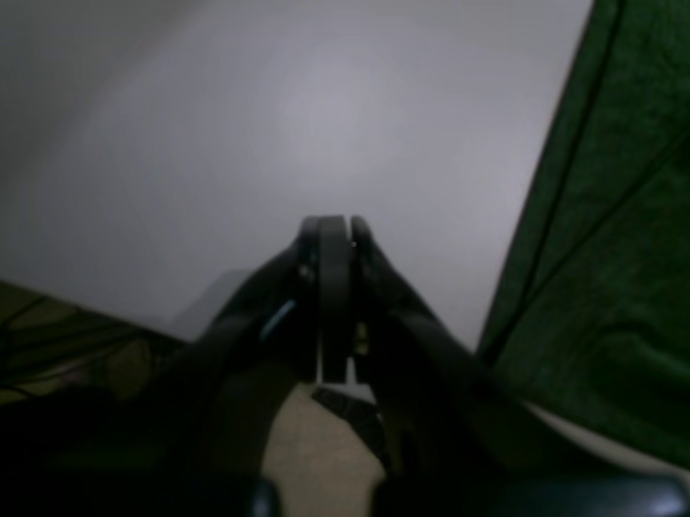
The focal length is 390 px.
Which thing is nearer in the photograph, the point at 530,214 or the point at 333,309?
the point at 333,309

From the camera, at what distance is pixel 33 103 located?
21.0 cm

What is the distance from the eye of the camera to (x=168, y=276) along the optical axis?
0.21 meters

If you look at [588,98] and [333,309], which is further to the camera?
[588,98]

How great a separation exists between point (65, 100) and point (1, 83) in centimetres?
4.1

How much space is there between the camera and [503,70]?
7.77 inches

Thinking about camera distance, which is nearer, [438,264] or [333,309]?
[333,309]

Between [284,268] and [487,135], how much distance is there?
148 mm

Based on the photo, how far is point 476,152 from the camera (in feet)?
0.65

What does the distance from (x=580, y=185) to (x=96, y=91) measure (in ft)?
0.84

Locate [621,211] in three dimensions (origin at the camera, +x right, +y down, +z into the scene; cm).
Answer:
(13.2, -2.2, 19.1)

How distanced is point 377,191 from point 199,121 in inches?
4.04

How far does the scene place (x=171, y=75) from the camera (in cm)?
20.8

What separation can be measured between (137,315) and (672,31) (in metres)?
0.30

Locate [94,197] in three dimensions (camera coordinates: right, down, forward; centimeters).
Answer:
(-13.7, -3.4, 20.9)

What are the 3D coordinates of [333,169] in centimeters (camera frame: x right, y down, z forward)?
(-0.6, -4.6, 20.3)

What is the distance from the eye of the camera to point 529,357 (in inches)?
7.47

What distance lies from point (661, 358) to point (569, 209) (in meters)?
0.08

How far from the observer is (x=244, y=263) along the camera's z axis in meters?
0.20

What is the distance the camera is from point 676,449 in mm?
186

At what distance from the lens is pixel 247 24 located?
0.678 feet
